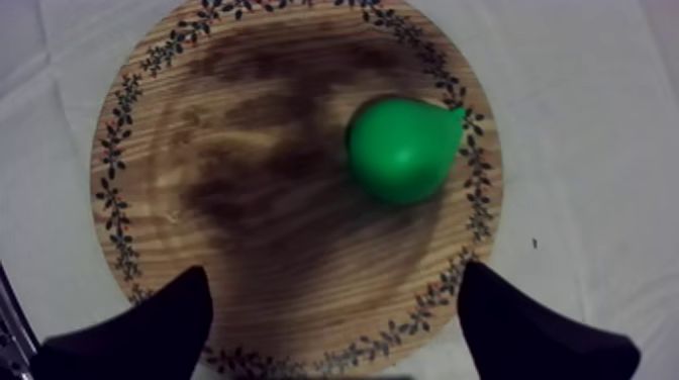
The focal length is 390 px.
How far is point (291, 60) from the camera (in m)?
0.263
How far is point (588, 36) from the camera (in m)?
0.289
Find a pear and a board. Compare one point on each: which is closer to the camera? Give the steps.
Pear: at (404, 150), depth ~ 22.0 cm
Board: at (254, 192), depth ~ 26.5 cm
Depths: 22.0 < 26.5
Closer to the camera: pear
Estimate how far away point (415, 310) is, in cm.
27.5
